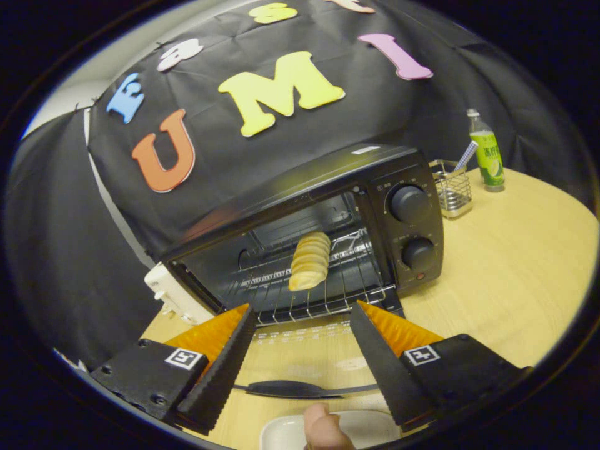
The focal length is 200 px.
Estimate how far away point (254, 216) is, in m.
0.170
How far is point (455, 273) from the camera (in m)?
0.207
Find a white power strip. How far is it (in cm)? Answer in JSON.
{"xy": [169, 290], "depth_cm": 25.1}
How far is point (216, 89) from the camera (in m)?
0.500
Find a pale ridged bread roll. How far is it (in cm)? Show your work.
Position in the image: (309, 261)
Edges: (292, 260), (328, 264)
Size in pixels = sqrt((328 - 292)^2 + (264 - 260)^2) = 36 px
Actual size ≈ 4.5 cm
Distance from the camera = focal length * actual size / size in pixels = 200 * 4.5 / 36 = 25.0 cm
